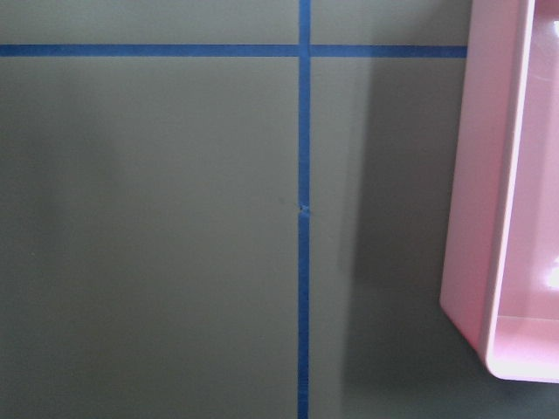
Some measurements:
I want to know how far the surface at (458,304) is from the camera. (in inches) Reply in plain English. The surface at (458,304) is at a depth of 12.3 in.
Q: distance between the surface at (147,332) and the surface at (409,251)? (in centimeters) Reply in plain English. Going straight from the surface at (147,332) to the surface at (409,251) covers 24.6 cm.
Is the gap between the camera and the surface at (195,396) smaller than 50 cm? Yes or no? Yes
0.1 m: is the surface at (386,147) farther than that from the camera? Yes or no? Yes
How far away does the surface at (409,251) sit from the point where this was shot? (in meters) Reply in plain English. The camera is separated from the surface at (409,251) by 0.357 m.
